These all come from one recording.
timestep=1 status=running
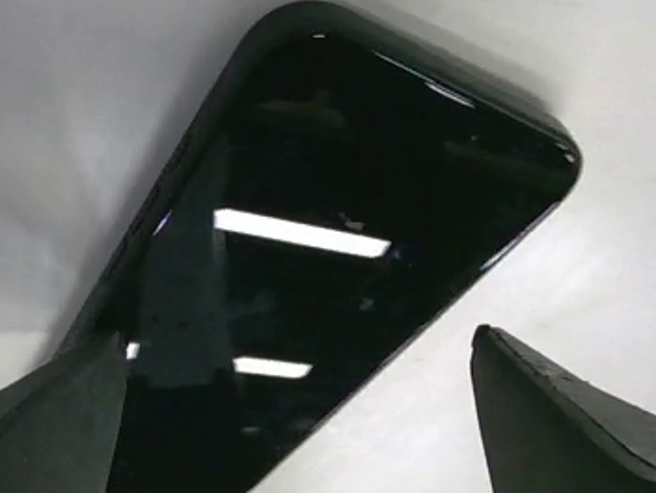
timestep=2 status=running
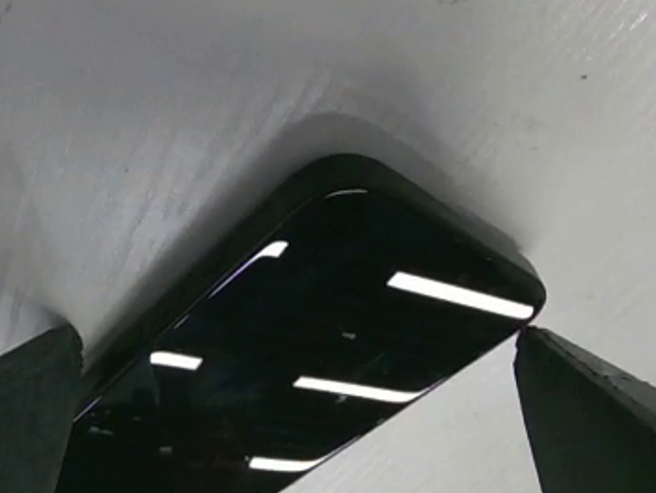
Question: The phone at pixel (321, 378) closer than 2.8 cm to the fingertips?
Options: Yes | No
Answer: Yes

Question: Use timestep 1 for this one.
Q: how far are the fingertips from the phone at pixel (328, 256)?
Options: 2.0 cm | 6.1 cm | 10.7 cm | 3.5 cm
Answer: 2.0 cm

